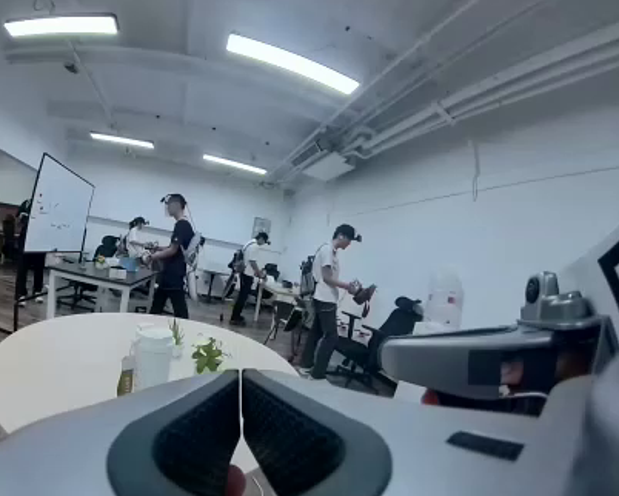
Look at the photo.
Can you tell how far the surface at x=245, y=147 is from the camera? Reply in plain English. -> Maybe 4.54 metres.
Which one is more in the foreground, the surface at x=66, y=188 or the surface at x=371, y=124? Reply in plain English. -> The surface at x=66, y=188, by the look of it.
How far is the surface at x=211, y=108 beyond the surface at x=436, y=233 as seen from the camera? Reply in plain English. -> 0.57 metres.
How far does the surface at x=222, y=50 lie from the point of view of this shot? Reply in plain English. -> 2.20 metres or so.
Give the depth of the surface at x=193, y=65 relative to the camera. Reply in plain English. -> It's about 2.31 metres away.
